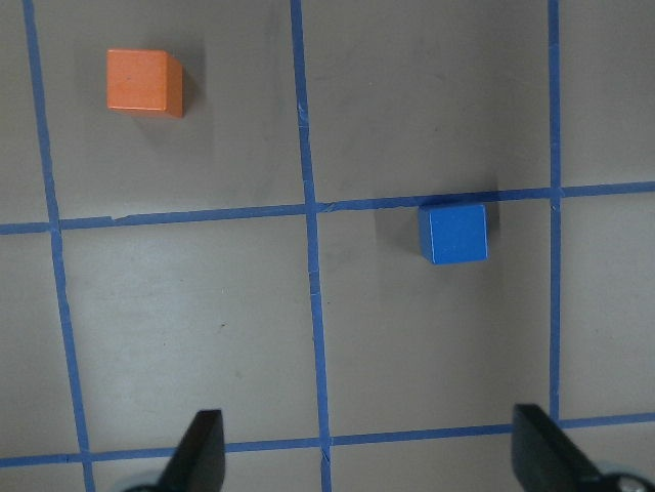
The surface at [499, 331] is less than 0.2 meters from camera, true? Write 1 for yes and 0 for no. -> 0
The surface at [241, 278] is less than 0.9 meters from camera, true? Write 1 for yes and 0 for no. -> 1
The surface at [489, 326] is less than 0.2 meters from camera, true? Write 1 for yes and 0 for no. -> 0
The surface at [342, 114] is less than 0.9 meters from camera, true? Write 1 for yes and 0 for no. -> 1
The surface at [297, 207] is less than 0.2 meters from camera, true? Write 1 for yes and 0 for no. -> 0
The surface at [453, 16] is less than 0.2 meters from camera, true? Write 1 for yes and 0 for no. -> 0
